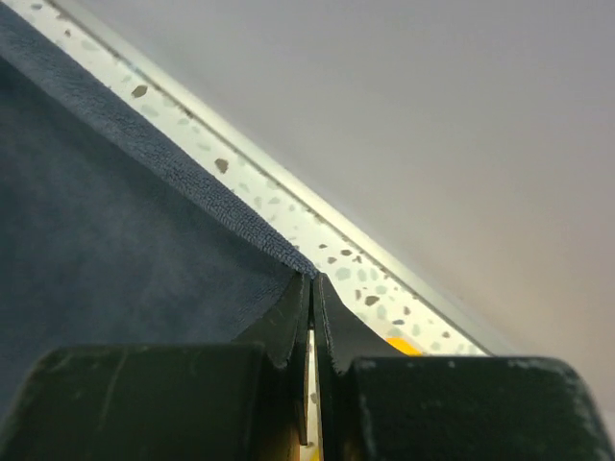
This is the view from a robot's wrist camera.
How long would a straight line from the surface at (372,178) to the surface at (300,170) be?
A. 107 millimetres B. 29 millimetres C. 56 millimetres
A
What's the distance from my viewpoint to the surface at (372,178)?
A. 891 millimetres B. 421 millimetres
B
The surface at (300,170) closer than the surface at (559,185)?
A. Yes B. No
B
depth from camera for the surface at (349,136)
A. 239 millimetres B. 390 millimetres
B
